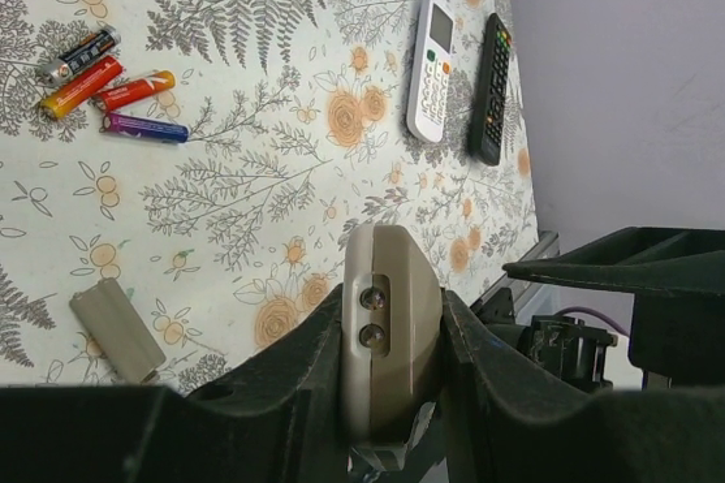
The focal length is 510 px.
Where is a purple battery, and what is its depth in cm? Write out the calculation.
Location: (130, 126)
Endpoints: (103, 121), (187, 136)
Size in the image = √((187 − 103)² + (136 − 121)²) = 85 px
Real size ≈ 4.3 cm
Depth = focal length × real size / size in the image = 510 × 4.3 / 85 = 25.8 cm
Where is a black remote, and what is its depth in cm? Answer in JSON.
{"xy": [492, 87], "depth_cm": 58.7}
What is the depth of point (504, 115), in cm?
66.0
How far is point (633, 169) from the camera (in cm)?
70.3
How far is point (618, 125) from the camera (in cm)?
69.3
